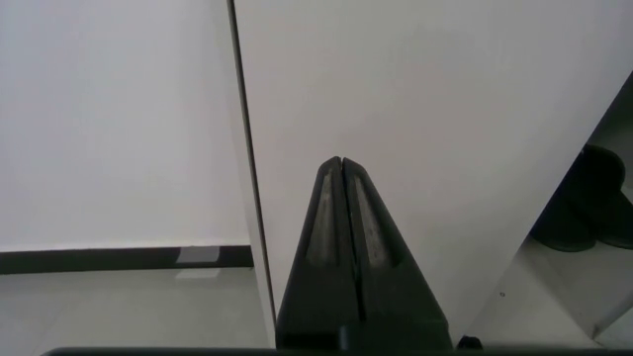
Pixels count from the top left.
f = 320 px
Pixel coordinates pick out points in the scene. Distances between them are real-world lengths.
Distance between point (462, 265) and point (492, 133) please
Round it.
Answer:
15 cm.
Which is the far one, point (46, 303) or point (532, 187)?
Answer:
Point (46, 303).
What's the camera's distance to point (94, 25)? Round it.
Answer:
41 cm.
Where along the depth axis is point (514, 15), counting from the camera? Round it.
Answer:
16 cm.
Point (462, 265) — depth? Round it.
Answer:
30 cm.
Which one's further back, point (153, 202) or point (492, 133)?
Answer:
Point (153, 202).
Distance, point (46, 303) to point (532, 187)? Round it.
Answer:
87 cm.
